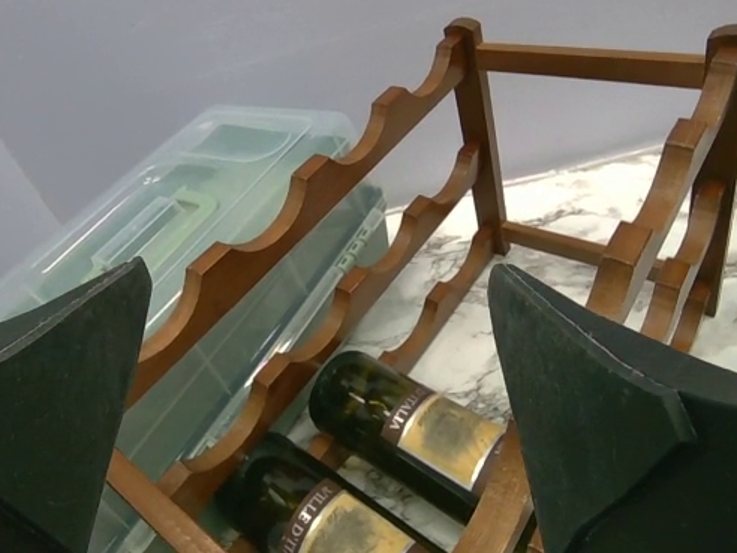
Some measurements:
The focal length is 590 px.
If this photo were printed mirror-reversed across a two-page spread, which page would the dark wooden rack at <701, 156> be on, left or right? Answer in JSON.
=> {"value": "left"}
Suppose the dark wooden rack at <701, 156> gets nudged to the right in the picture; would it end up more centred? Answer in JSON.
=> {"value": "no"}
